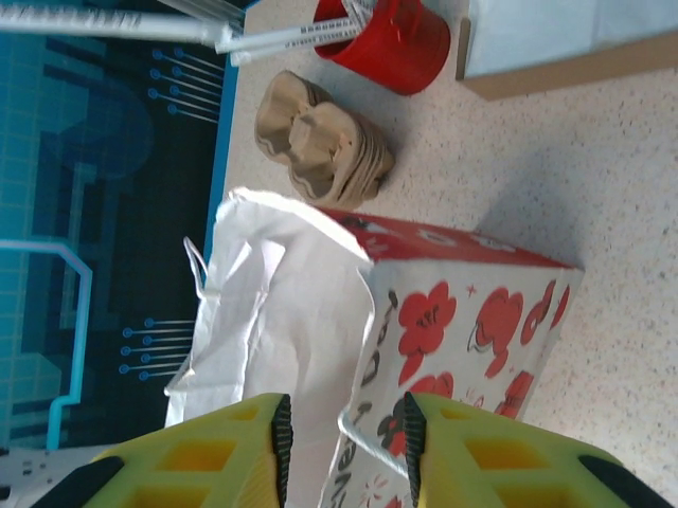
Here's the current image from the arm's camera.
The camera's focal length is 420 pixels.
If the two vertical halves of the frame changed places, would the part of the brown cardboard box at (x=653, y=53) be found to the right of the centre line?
no

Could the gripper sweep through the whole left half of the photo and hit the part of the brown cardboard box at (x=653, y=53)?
no

